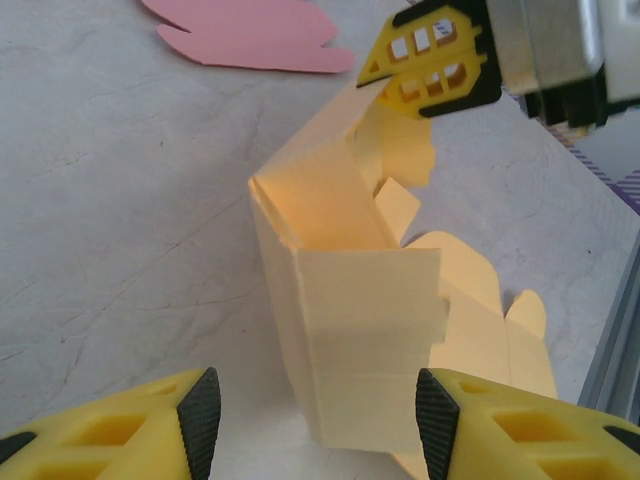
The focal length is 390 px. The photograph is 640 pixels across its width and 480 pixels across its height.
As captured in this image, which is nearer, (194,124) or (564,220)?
(194,124)

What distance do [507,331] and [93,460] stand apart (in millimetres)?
306

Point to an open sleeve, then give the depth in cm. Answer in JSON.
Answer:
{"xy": [350, 321], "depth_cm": 11.8}

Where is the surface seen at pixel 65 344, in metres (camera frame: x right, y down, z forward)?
(-0.115, 0.048, 0.179)

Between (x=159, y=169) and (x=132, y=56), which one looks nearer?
(x=159, y=169)

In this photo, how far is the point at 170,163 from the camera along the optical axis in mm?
261

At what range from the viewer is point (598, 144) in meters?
0.60

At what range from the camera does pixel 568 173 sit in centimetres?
52.3

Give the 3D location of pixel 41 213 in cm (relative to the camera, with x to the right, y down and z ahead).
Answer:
(-14.6, -1.5, 20.7)

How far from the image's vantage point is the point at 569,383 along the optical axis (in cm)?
30.1

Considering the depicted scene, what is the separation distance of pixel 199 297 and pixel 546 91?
20.5 centimetres

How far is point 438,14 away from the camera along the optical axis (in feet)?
0.55

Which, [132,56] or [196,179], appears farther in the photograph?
[132,56]

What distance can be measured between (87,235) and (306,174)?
0.15m

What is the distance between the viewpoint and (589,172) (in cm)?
55.6

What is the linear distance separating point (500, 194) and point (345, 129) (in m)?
0.35

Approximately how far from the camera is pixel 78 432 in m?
0.06

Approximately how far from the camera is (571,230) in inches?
17.28
